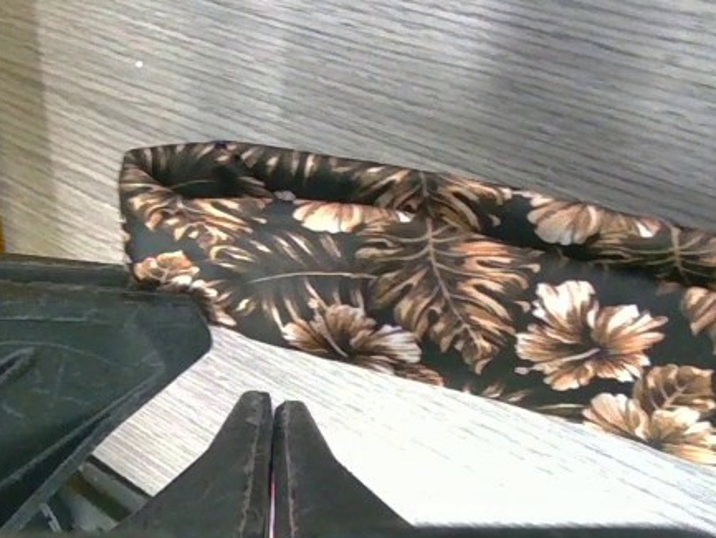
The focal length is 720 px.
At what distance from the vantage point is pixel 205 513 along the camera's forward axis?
0.082 meters

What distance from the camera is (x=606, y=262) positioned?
133mm

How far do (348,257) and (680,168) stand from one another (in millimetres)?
64

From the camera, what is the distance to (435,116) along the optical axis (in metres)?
0.159

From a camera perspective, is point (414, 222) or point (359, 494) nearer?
point (359, 494)

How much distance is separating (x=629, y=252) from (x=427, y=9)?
0.206 feet

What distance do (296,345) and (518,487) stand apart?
83 mm

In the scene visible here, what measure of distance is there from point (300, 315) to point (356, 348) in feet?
0.040

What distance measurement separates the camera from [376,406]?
0.202 metres

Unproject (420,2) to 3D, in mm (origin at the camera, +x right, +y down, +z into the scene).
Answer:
(12, -54, 151)

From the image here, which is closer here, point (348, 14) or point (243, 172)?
point (243, 172)

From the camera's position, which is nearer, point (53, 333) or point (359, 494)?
point (359, 494)

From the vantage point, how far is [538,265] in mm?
128

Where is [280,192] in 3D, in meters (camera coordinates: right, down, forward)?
(-0.015, -0.014, 0.134)

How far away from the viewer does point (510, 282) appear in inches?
5.05

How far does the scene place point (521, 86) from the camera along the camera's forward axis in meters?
0.147

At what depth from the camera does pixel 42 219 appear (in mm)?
248

